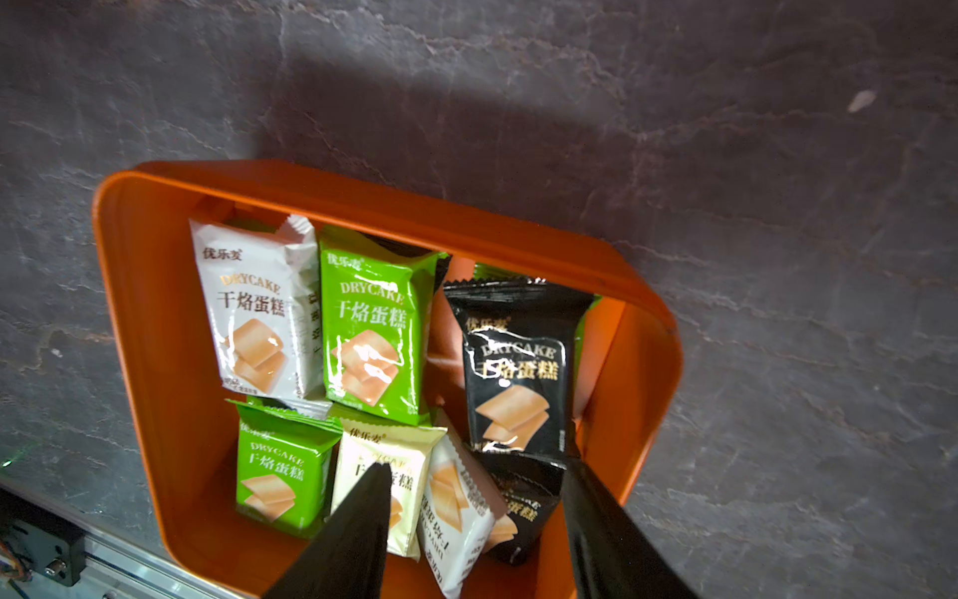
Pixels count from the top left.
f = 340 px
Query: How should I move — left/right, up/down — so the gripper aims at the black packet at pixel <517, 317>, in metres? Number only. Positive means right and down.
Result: 0.016, -0.023
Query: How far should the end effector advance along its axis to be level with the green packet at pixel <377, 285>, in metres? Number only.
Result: 0.057
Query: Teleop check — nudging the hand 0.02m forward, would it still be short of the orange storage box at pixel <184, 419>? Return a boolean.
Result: true
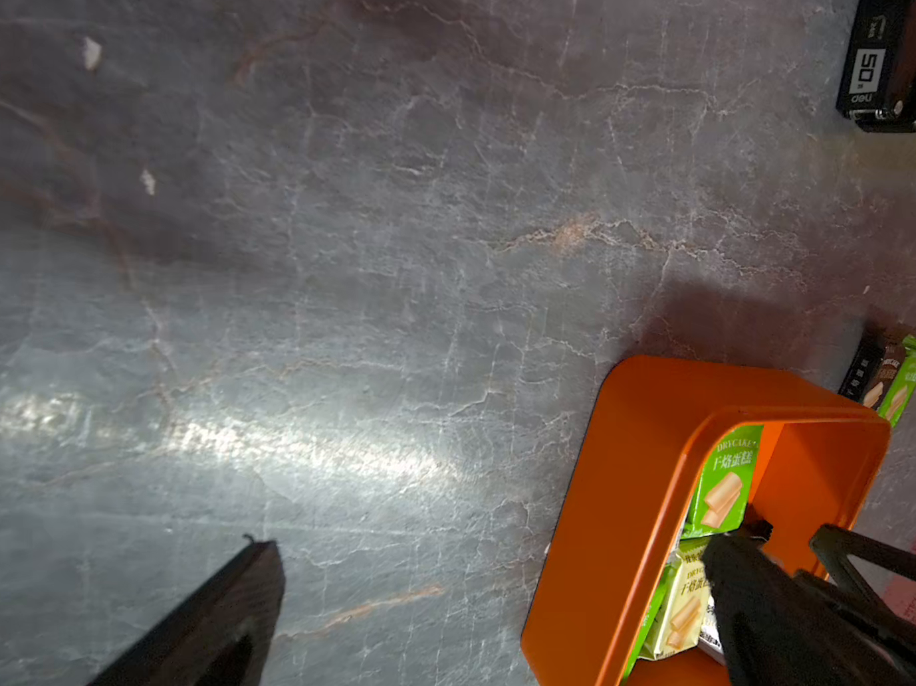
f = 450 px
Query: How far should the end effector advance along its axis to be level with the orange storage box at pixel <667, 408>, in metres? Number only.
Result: 0.094
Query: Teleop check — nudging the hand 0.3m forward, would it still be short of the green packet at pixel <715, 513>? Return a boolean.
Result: false
